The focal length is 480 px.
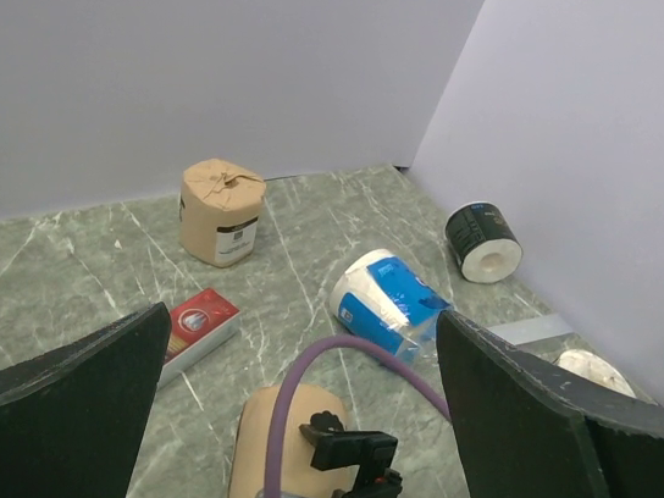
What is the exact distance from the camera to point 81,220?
0.67 metres

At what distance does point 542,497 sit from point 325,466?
242 millimetres

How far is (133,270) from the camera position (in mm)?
627

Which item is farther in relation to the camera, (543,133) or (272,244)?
(543,133)

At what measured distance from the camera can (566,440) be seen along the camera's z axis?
0.235 feet

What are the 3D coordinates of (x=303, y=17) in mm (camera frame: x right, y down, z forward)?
(-42, -332, 691)

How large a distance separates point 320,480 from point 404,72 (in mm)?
723

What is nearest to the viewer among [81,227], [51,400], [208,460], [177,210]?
[51,400]

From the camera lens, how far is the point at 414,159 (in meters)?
1.06

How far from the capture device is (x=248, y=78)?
2.331ft

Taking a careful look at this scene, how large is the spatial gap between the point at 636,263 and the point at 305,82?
0.59 meters

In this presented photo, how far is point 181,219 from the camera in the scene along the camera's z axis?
0.66m

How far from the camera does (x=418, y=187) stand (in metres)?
1.06

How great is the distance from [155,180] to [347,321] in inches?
14.96

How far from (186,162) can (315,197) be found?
23.8 centimetres

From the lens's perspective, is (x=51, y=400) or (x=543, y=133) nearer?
(x=51, y=400)

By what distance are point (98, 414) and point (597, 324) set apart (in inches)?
34.27

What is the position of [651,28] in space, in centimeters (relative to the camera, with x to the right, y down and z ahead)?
(44.0, -30.3, 67.3)

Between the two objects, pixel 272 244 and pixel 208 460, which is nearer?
pixel 208 460

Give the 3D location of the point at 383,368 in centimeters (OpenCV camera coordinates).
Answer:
(6.7, 15.5, 61.8)

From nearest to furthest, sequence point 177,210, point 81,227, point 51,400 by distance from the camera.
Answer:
point 51,400 → point 81,227 → point 177,210

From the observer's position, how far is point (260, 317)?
0.63 metres

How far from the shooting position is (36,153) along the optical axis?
1.993 feet
